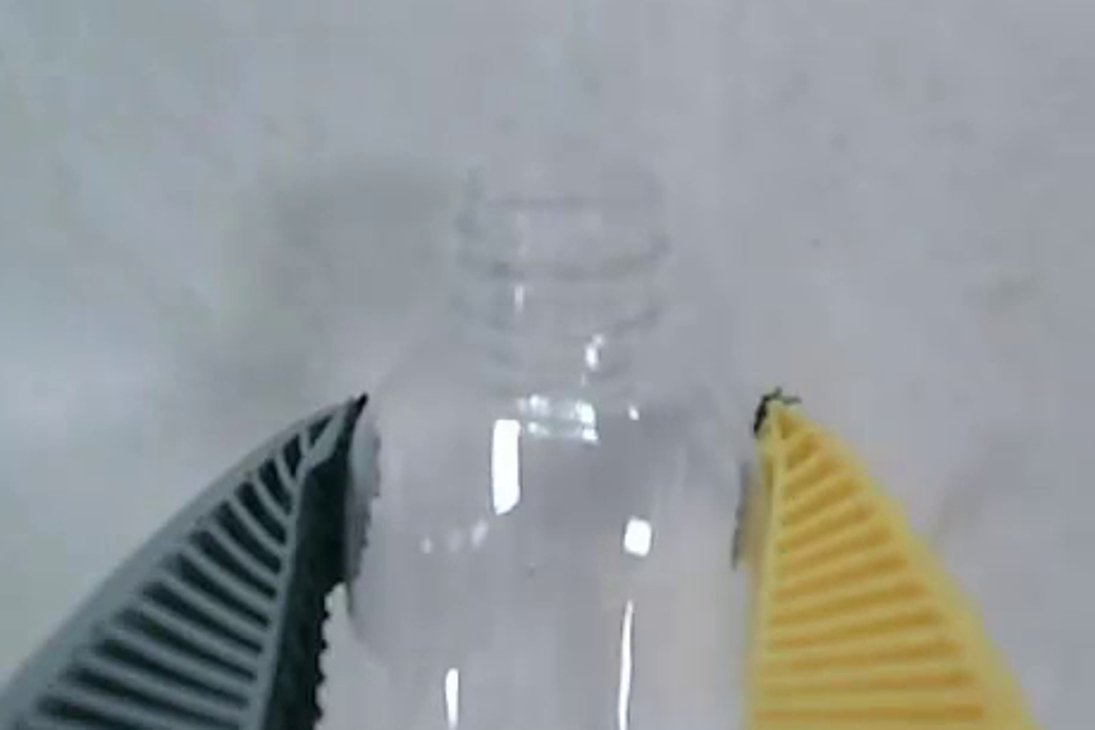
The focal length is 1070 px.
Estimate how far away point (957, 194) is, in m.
0.121
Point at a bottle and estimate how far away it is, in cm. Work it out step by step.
Location: (511, 409)
Edge pixels: (374, 495), (739, 507)
Size in the image = sqrt((739 - 374)^2 + (507 - 495)^2) = 365 px
Physical size: about 4.0 cm
Distance = focal length * physical size / size in the image = 1070 * 4.0 / 365 = 11.7 cm
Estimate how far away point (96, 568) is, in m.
0.137
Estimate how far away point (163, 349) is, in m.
0.129
